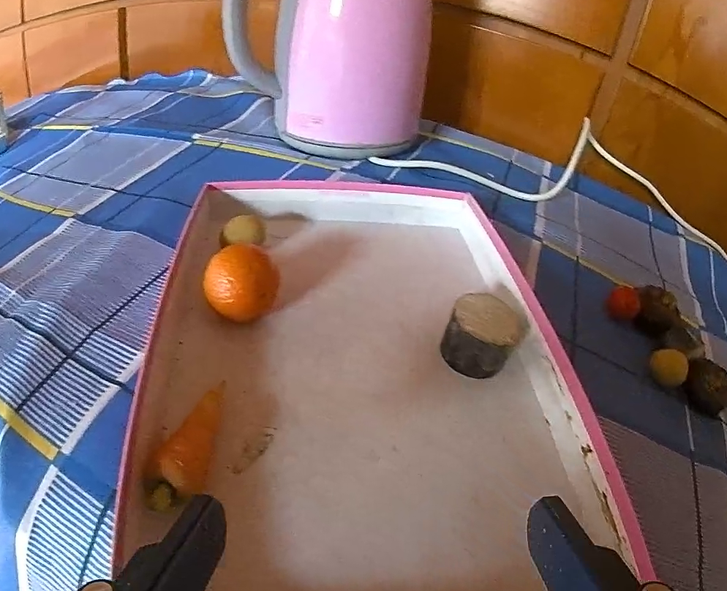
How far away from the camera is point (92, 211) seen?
0.32 m

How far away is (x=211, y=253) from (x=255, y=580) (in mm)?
190

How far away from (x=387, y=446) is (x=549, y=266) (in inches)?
8.25

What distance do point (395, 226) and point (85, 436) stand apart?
0.24 meters

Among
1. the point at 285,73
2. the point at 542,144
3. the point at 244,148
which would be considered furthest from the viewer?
the point at 542,144

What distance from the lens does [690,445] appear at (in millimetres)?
210

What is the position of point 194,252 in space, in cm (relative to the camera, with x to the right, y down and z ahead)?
(-9.8, -2.7, 25.0)

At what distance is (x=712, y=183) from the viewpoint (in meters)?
0.43

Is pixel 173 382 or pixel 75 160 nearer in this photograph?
pixel 173 382

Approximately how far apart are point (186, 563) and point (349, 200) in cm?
26.4

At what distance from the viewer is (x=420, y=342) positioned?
0.23 meters

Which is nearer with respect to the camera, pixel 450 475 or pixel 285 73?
pixel 450 475

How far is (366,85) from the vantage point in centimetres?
36.9

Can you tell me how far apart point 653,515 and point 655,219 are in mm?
381

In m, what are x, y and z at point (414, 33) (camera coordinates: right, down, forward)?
(0.043, -0.239, 0.355)

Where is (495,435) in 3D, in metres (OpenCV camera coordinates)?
(0.061, 0.063, 0.193)

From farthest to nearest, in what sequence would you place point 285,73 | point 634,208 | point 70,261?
point 634,208
point 285,73
point 70,261

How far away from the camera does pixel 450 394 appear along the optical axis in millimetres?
208

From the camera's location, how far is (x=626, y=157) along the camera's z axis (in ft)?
1.55

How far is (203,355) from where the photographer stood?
0.684 feet

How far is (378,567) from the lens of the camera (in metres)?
0.14

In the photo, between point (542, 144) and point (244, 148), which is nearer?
point (244, 148)

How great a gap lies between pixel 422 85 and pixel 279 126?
14.4 cm
